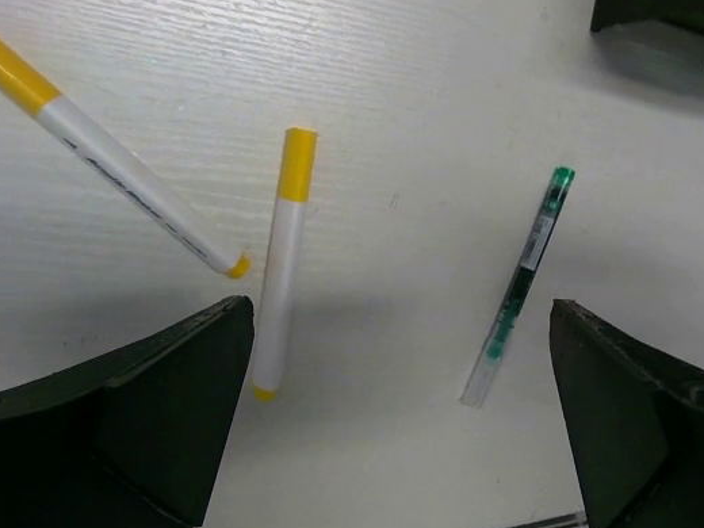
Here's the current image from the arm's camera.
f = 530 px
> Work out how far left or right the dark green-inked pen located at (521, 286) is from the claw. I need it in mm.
Right by 62 mm.
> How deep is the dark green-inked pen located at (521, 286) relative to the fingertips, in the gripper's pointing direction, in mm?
~89 mm.
